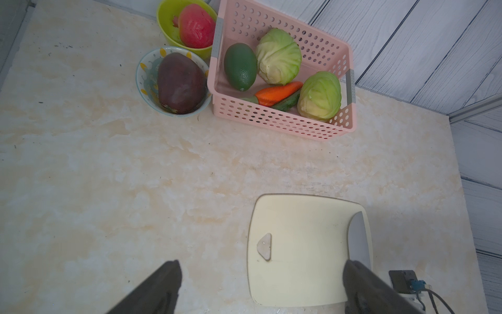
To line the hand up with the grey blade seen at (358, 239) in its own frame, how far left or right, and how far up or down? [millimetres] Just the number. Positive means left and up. (-235, -237)
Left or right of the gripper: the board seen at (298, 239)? right
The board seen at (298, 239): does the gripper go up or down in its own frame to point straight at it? down
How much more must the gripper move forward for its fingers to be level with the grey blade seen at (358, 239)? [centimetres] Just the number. 21.7
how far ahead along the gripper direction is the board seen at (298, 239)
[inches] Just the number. 7.3
